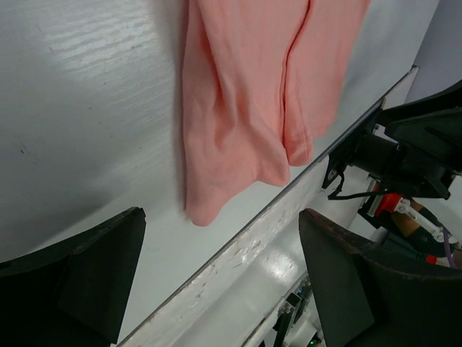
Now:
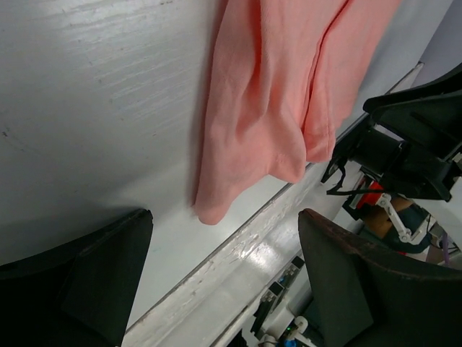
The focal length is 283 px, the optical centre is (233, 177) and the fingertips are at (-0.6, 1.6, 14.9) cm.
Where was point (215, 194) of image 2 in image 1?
[201, 197]
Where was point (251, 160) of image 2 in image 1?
[235, 166]
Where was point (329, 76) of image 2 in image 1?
[300, 88]
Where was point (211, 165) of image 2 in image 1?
[193, 172]
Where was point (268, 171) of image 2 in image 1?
[255, 177]
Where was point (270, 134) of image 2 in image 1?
[249, 143]
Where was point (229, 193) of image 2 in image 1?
[215, 197]
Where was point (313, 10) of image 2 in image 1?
[267, 37]
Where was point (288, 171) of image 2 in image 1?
[274, 176]
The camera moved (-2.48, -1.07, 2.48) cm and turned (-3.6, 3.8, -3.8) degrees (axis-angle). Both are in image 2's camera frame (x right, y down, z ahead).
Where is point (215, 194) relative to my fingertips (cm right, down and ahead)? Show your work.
Same point in image 1: (201, 197)
Lens distortion: small
Corrected for the turn = (201, 197) rotated by (3.6, -3.8, 3.8) degrees = (181, 176)
Parallax in x = 181 - 215 = -34 px
Pixels from centre = 181 - 233 = -52 px
Depth = (focal length · move right - pixels from centre · move ahead) / parallax = (283 · (-2.48) - (-52) · 2.48) / (-34) = (-701.84 - (-128.96)) / (-34) = -572.88 / (-34) = 16.8 cm
Right of the camera = (x - centre x) · depth / focal length = (215 - 233) · 16.8 / 283 = -1.1 cm
Down from the camera = (y - centre y) · depth / focal length = (194 - 177) · 16.8 / 283 = 1.0 cm
From the fingertips = (right, down, depth) - fingertips = (-1.1, 1.0, 16.8) - (-0.6, 1.6, 14.9) = (-0.5, -0.6, 1.9) cm
Is that point where the fingertips would close? no
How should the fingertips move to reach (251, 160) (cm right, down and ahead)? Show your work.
Same point in image 1: (235, 166)
Lens distortion: small
Corrected for the turn = (235, 166) rotated by (3.6, -3.8, 3.8) degrees = (218, 148)
Parallax in x = 218 - 251 = -33 px
Pixels from centre = 218 - 233 = -15 px
Depth = (focal length · move right - pixels from centre · move ahead) / parallax = (283 · (-2.48) - (-15) · 2.48) / (-33) = (-701.84 - (-37.2)) / (-33) = -664.64 / (-33) = 20.1 cm
Right of the camera = (x - centre x) · depth / focal length = (251 - 233) · 20.1 / 283 = 1.3 cm
Down from the camera = (y - centre y) · depth / focal length = (160 - 177) · 20.1 / 283 = -1.2 cm
From the fingertips = (right, down, depth) - fingertips = (1.3, -1.2, 20.1) - (-0.6, 1.6, 14.9) = (1.9, -2.8, 5.2) cm
Is that point where the fingertips would close? no
